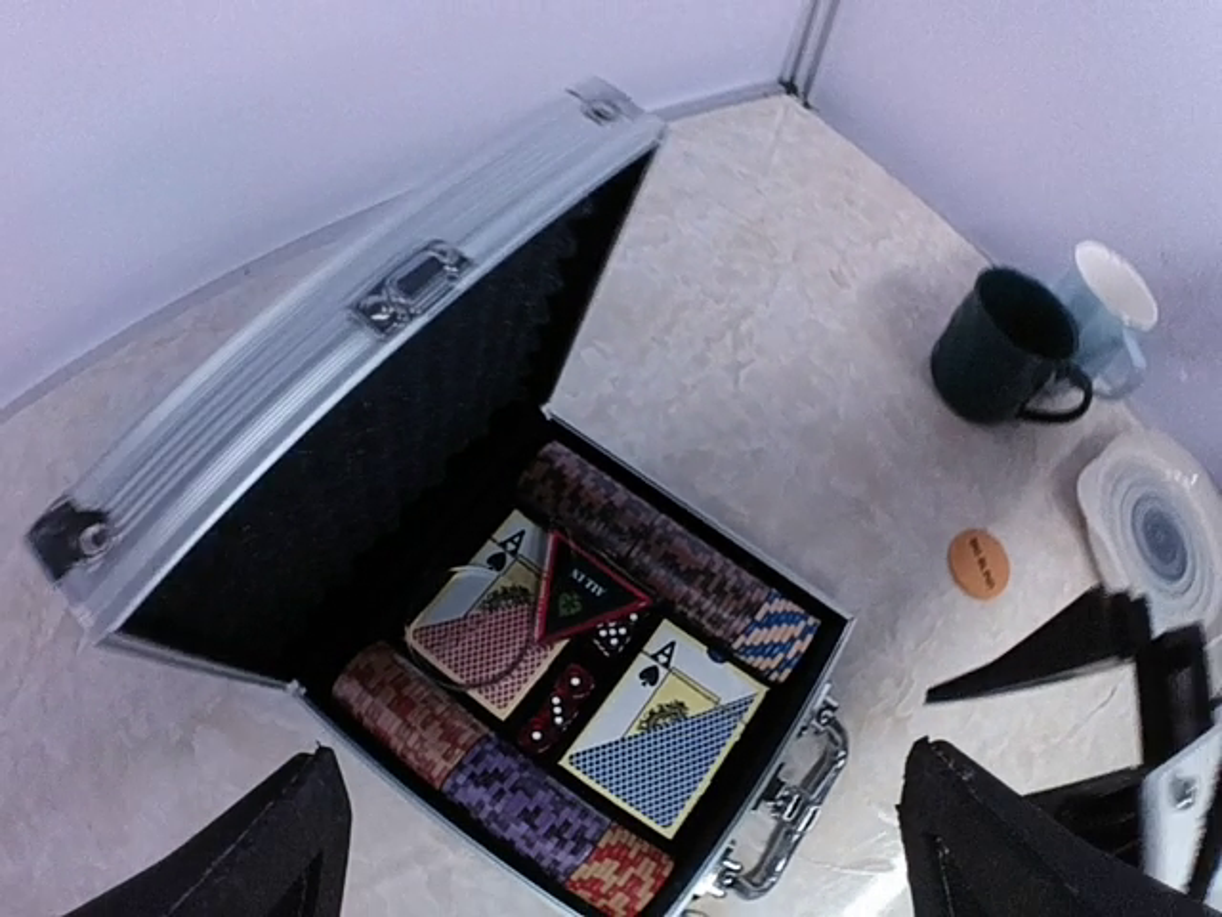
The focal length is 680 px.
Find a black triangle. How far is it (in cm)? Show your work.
Location: (583, 593)
Endpoints: (543, 586), (649, 602)
Size in the image = sqrt((649 - 543)^2 + (602 - 586)^2) = 107 px
Physical size: about 5.3 cm
Depth = focal length * physical size / size in the image = 680 * 5.3 / 107 = 33.7 cm
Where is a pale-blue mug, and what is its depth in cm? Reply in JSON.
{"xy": [1104, 295], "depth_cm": 38.0}
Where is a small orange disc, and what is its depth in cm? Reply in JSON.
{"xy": [978, 558], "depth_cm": 39.1}
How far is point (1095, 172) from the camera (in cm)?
46.7
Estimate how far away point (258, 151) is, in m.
0.386
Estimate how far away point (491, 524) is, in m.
0.343
